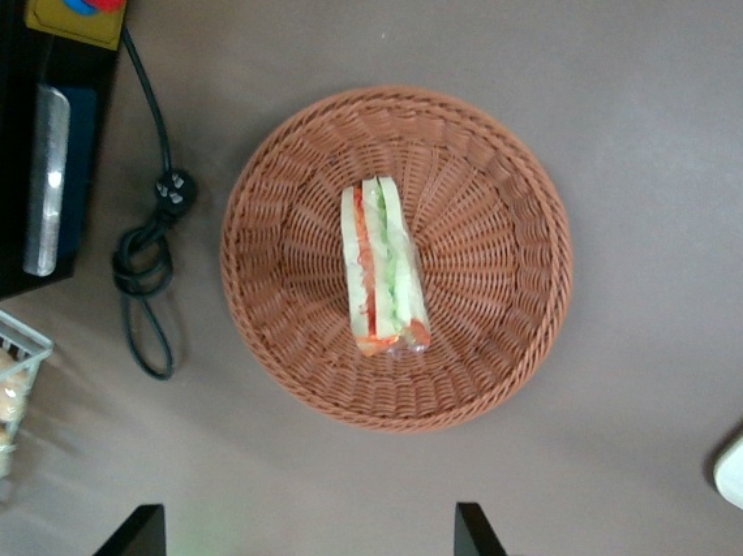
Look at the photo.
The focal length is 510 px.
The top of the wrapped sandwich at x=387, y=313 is 13.3 cm above the tabletop.
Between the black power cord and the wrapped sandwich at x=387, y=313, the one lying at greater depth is the black power cord.
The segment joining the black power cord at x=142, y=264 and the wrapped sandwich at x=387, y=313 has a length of 29.4 cm.
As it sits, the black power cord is 2.9 cm tall.
